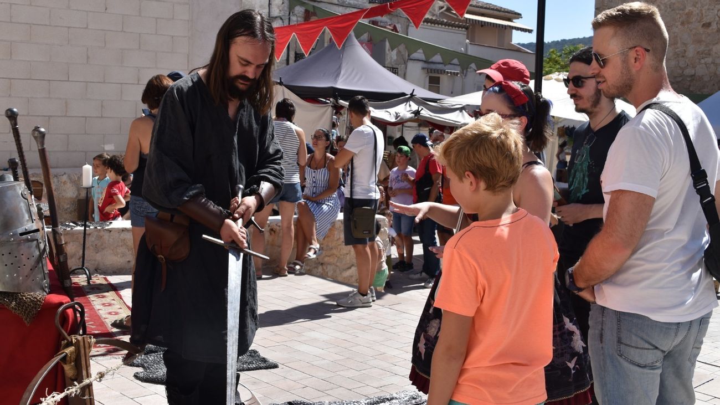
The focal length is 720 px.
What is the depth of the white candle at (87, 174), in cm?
612.1
